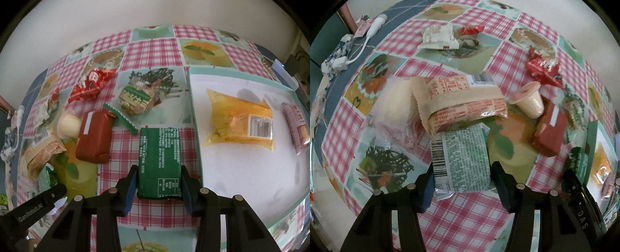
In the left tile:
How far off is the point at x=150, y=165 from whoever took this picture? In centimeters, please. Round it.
11 centimeters
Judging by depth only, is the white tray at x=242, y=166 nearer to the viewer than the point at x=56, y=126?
Yes
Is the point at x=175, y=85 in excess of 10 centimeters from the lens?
Yes
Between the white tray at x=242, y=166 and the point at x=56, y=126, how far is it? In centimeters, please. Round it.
33 centimeters
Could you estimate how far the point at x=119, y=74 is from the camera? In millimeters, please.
199 millimeters
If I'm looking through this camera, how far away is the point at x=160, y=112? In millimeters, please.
161 millimeters
